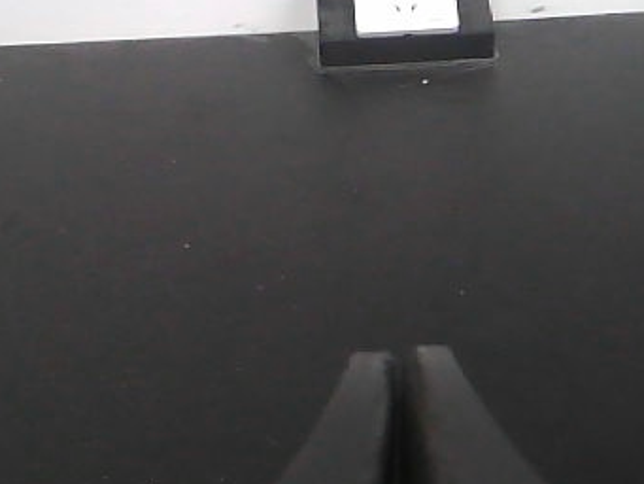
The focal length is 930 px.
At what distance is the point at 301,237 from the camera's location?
1.810ft

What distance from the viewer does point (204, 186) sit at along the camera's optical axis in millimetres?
612

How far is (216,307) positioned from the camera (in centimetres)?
50.3

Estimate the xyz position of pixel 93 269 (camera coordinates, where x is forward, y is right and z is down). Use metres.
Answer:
(0.541, -0.128, 0.015)

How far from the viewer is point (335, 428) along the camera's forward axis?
0.10 m

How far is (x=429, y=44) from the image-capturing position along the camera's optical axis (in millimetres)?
746

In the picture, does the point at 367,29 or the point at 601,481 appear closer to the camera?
the point at 601,481

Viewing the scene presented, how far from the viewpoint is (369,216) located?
567mm

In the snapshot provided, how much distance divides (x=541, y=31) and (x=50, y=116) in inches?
16.36

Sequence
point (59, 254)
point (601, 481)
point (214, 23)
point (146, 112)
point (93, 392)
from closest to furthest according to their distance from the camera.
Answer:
1. point (601, 481)
2. point (93, 392)
3. point (59, 254)
4. point (146, 112)
5. point (214, 23)

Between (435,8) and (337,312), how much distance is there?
35.9 centimetres

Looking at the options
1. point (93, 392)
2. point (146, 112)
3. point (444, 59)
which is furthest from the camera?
point (444, 59)

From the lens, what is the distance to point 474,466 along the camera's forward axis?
87mm

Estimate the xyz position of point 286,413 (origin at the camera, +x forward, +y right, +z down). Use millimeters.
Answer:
(433, -16, 77)

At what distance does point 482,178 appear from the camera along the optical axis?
0.59m

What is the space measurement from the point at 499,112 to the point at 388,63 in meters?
0.12

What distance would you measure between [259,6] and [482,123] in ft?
0.88

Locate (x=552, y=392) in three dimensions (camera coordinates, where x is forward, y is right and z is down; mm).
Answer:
(428, 107, 69)

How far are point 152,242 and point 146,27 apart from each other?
1.107ft

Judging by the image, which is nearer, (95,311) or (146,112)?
(95,311)

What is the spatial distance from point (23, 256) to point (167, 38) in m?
0.34

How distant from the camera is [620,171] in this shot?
590 millimetres

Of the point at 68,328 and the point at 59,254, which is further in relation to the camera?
the point at 59,254
